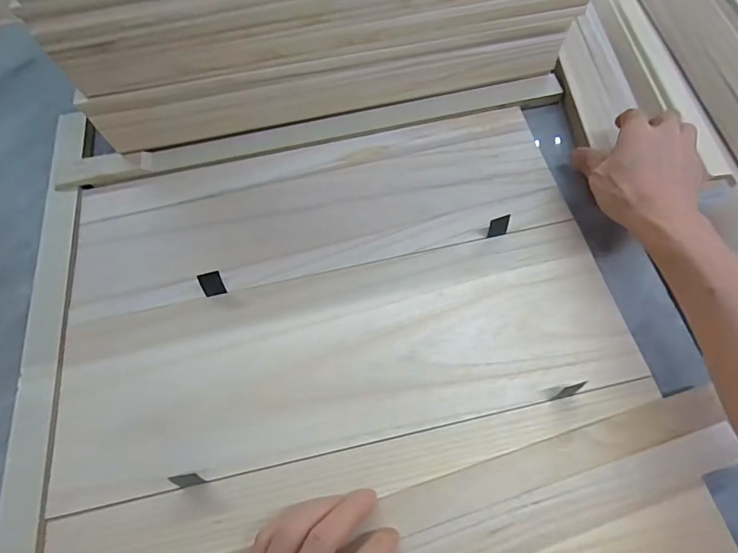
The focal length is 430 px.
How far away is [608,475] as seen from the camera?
29.9 cm

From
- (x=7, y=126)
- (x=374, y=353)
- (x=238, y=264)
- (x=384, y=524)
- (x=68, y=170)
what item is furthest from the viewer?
(x=7, y=126)

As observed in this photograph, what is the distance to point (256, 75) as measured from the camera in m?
0.400

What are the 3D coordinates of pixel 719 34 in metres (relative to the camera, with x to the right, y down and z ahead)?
(0.363, -0.251, 0.426)

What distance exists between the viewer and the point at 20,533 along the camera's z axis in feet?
1.031

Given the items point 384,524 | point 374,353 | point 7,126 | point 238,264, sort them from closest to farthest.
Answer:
point 384,524
point 374,353
point 238,264
point 7,126

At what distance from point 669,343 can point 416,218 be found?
0.797 ft

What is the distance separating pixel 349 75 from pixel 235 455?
0.358 m

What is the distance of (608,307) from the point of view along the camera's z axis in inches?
14.16

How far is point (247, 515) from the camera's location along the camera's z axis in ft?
1.037

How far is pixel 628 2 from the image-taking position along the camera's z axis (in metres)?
0.494

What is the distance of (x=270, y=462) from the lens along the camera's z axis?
33.0cm

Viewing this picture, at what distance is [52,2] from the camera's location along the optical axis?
318 mm

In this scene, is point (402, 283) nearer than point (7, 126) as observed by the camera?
Yes

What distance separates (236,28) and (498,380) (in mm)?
367

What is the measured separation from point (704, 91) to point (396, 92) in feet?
1.075

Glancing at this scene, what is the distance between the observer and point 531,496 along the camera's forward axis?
0.297 m

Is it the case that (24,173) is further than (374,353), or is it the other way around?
(24,173)

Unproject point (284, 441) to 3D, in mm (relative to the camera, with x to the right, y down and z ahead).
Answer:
(-66, 129, 336)

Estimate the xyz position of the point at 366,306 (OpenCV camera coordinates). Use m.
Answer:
(-0.001, 0.026, 0.372)

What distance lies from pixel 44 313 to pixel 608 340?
492 mm

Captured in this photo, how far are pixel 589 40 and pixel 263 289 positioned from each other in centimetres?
45.8

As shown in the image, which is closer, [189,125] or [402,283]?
[402,283]
